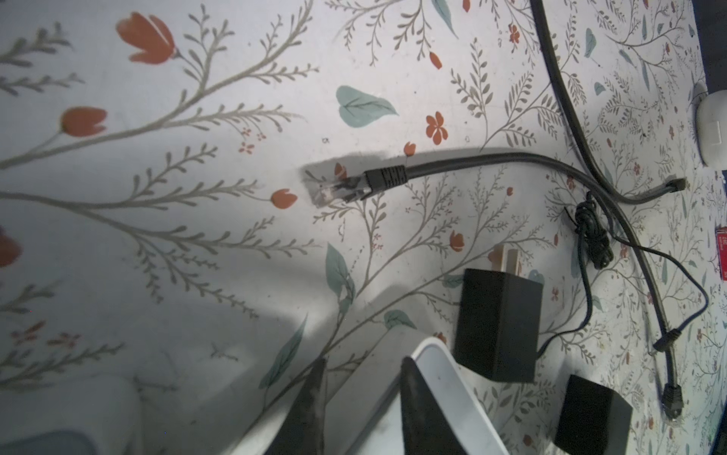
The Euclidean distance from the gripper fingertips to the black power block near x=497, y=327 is 0.072 metres.
